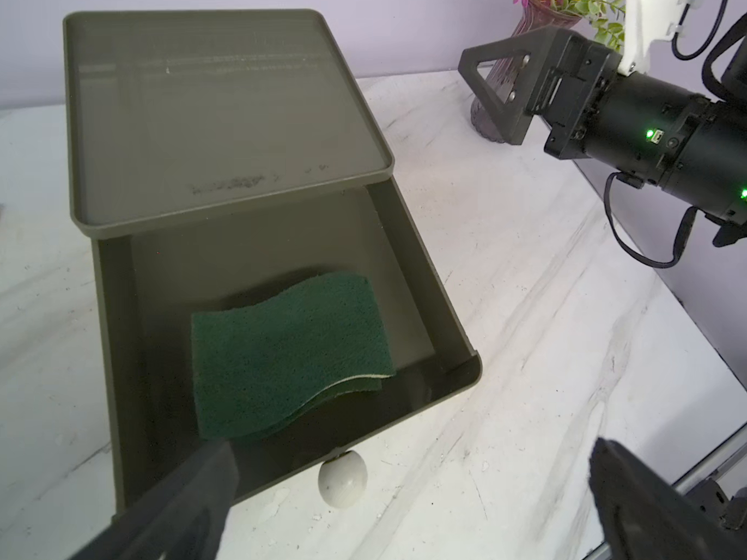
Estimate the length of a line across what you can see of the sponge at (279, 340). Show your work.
True size: about 6.7 cm
Opposite edges: (267, 300), (301, 413)
Size in the image = sqrt((301 - 267)^2 + (413 - 300)^2) = 118 px
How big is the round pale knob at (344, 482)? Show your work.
True size: about 2.8 cm
Opposite edges: (333, 458), (354, 503)
Size in the image = sqrt((354 - 333)^2 + (503 - 458)^2) = 50 px
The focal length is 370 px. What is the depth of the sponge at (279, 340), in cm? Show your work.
Distance from the camera = focal length * true size / size in the image = 370 * 6.7 / 118 = 21.0 cm
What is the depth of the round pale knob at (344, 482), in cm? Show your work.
Distance from the camera = focal length * true size / size in the image = 370 * 2.8 / 50 = 20.7 cm
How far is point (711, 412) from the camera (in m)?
0.487
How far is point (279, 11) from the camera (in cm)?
34.3
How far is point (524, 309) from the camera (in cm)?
50.0
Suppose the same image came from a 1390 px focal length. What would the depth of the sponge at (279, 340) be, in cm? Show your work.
Distance from the camera = focal length * true size / size in the image = 1390 * 6.7 / 118 = 78.9 cm
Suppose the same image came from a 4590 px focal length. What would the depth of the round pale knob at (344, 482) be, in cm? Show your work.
Distance from the camera = focal length * true size / size in the image = 4590 * 2.8 / 50 = 257.0 cm
